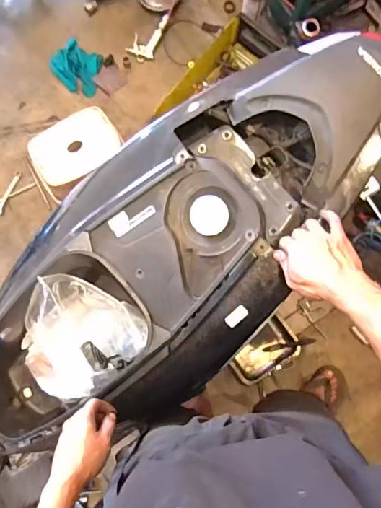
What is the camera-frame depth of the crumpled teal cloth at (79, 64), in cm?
154.3
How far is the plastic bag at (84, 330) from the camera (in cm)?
75.4
